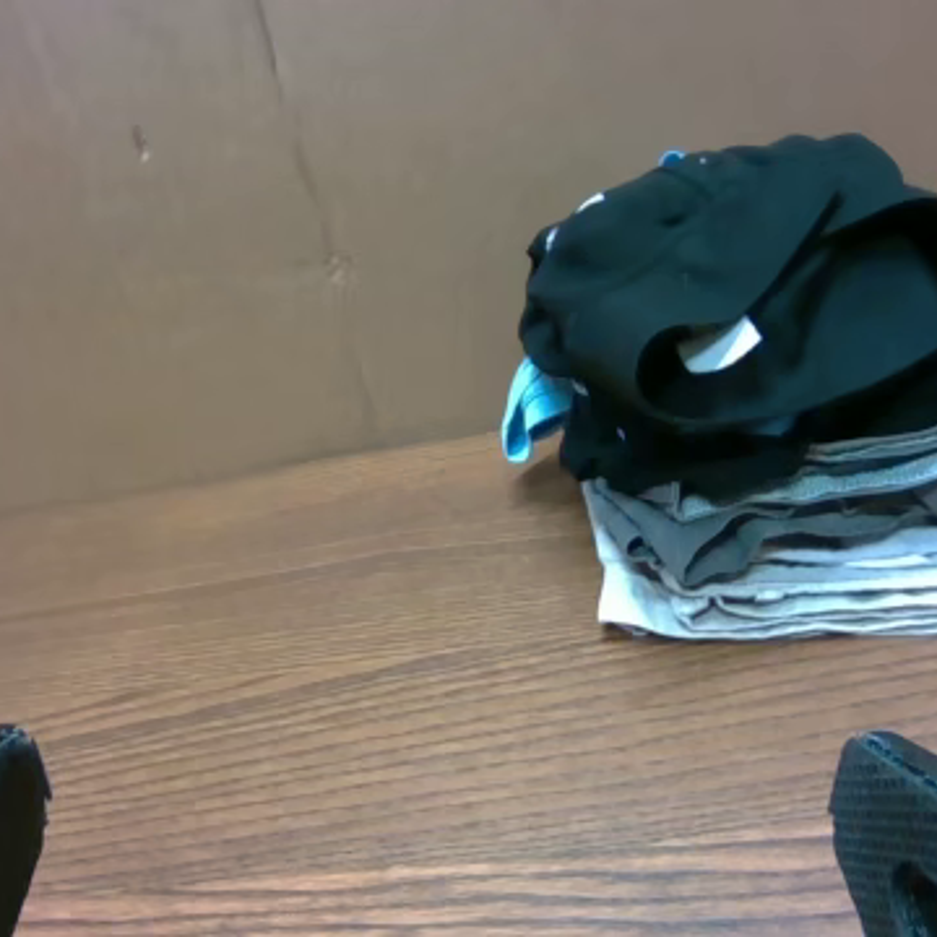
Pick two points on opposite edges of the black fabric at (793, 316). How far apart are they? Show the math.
Physical span ≈ 14.6 cm
Endpoints: (734, 150), (837, 439)
Span in the image = √((837 - 734)² + (439 - 150)²) = 307 px
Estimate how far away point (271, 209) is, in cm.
57.5
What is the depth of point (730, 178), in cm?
39.3
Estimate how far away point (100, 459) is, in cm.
66.6
